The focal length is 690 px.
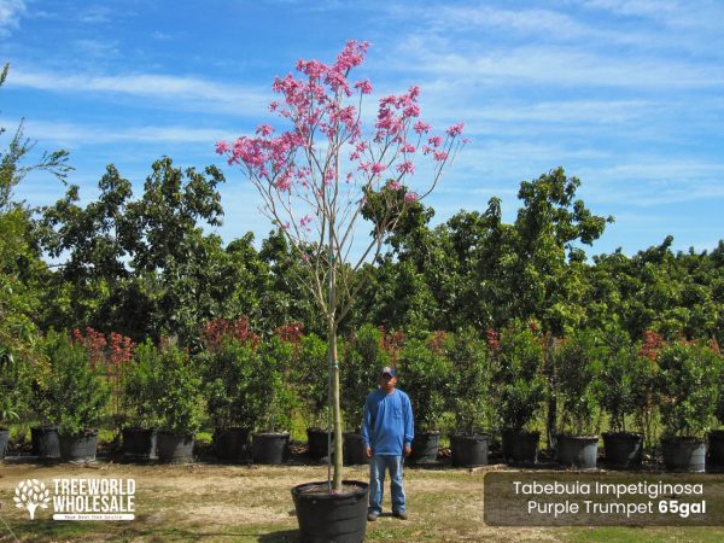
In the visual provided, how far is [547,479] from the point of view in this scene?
376 inches

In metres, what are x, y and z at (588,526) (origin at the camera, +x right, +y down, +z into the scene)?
(2.33, 2.63, 7.10)

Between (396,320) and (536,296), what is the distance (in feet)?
17.9

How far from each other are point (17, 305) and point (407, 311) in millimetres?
14118

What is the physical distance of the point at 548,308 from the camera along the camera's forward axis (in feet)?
54.1

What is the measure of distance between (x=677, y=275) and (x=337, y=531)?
119 ft

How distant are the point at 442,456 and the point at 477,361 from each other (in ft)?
5.80

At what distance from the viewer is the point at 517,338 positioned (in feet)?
36.6

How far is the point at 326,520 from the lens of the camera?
6.13m

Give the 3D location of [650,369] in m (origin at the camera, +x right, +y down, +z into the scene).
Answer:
(4.48, 1.53, 10.69)

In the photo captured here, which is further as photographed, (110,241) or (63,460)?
(110,241)

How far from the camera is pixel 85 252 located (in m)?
16.3

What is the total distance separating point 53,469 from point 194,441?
2121 millimetres

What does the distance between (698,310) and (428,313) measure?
17049 mm

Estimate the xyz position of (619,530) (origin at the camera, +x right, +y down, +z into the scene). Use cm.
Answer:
(261, 262, 698)

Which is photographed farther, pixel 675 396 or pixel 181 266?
pixel 181 266

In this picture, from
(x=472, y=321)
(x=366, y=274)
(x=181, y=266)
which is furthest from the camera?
(x=472, y=321)

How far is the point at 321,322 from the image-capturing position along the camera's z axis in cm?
2444

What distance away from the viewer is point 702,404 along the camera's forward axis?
10289mm

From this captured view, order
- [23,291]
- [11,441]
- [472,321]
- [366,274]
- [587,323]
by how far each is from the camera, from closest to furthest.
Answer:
[366,274]
[23,291]
[11,441]
[472,321]
[587,323]

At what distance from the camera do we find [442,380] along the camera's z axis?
35.8 feet

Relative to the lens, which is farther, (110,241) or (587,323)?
(587,323)

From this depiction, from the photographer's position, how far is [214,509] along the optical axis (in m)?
7.92
